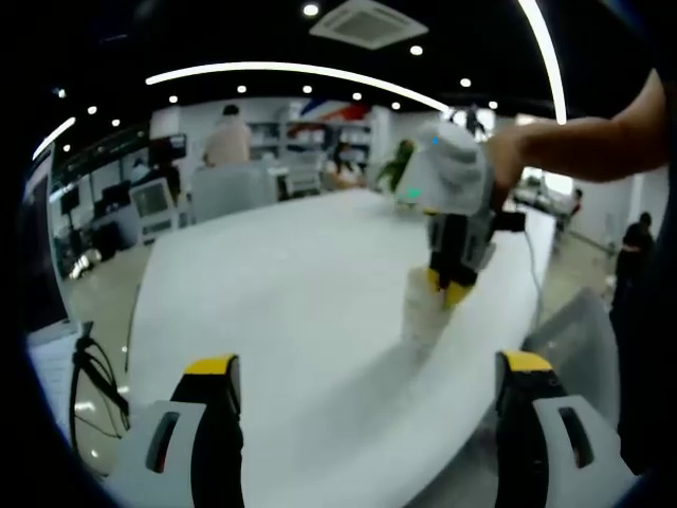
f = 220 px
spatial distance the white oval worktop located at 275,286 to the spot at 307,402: 29.2cm
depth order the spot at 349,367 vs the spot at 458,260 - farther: the spot at 349,367
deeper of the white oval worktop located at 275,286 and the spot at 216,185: the spot at 216,185
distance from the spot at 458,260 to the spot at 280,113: 570.6cm
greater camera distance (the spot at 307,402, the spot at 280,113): the spot at 280,113
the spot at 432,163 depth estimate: 15.0cm
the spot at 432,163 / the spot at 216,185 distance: 114.0cm
